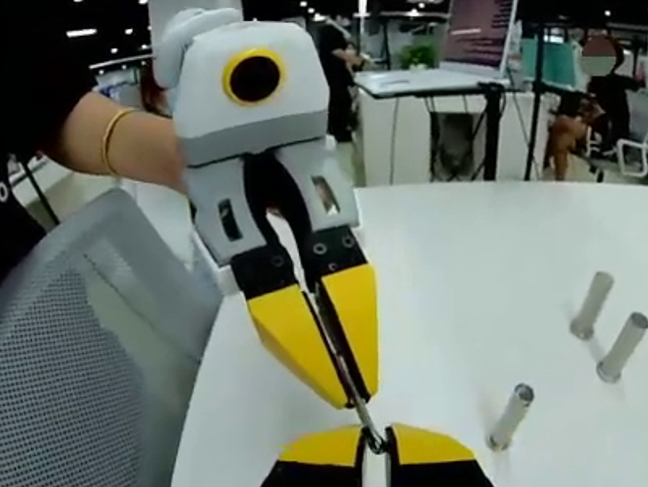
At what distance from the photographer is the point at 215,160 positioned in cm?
16.2

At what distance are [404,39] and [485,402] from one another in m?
5.027

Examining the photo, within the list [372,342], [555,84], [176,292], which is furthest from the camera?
[555,84]

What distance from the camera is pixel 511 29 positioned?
1.490 ft

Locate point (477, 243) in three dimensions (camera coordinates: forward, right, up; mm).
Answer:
(392, 188, 2)

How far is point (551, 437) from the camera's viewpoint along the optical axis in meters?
0.173

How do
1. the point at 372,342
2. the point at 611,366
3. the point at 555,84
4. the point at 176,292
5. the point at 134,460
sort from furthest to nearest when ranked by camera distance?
the point at 555,84 > the point at 176,292 > the point at 134,460 > the point at 611,366 > the point at 372,342

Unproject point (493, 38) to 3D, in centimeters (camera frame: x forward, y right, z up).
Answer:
(51.6, 31.2, 40.9)

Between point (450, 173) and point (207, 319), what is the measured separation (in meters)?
2.186

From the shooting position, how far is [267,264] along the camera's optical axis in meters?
0.130

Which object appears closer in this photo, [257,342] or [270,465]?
[270,465]

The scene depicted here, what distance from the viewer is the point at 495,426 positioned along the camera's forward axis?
0.596 ft

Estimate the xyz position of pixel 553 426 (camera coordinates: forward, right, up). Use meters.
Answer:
(0.180, 0.164, -0.130)

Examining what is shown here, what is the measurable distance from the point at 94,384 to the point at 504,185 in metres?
0.636

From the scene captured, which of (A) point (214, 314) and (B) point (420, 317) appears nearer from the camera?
(B) point (420, 317)

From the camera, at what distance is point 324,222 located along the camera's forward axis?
0.146 metres

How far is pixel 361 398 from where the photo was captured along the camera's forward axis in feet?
0.373

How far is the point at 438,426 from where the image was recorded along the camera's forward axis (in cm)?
20.5

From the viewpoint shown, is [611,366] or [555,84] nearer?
[611,366]

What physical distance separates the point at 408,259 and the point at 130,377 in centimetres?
31.6

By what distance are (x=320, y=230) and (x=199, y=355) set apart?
0.258 m

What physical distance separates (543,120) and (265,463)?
2227 millimetres

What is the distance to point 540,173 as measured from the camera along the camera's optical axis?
1.892 m
